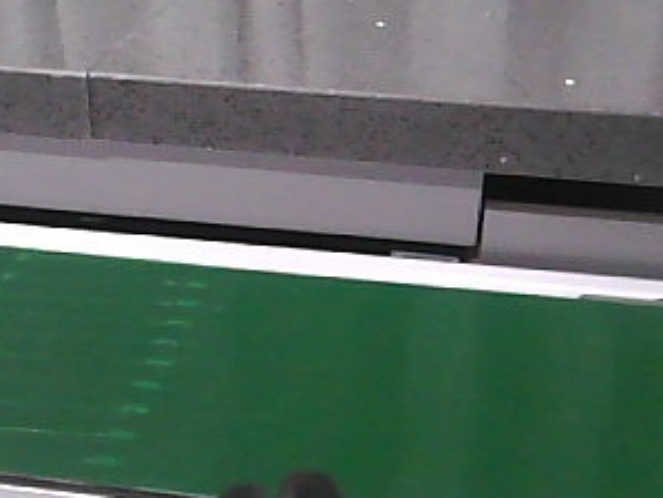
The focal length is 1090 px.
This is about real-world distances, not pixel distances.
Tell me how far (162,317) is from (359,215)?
0.238m

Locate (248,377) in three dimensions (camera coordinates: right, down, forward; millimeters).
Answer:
(-28, 43, 363)

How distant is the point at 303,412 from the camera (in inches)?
13.62

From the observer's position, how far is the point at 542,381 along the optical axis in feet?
1.216

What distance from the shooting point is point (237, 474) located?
31.4 cm

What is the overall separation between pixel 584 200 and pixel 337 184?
0.136 metres

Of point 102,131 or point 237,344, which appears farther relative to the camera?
point 102,131

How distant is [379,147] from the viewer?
0.584 meters

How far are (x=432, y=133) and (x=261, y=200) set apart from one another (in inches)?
4.19

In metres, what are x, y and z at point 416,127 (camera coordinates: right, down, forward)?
(0.044, -0.064, 0.577)

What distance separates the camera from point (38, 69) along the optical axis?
59.3 centimetres

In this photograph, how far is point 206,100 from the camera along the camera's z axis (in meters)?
0.585

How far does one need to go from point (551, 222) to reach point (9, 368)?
1.130 ft

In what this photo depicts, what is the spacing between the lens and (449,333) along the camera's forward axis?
398 mm

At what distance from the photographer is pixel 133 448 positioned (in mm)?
323

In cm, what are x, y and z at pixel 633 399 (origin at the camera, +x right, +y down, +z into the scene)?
(9.8, 4.9, 36.3)

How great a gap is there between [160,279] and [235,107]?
7.24 inches

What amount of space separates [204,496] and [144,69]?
34.7 cm

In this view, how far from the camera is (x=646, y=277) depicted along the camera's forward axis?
0.617 metres
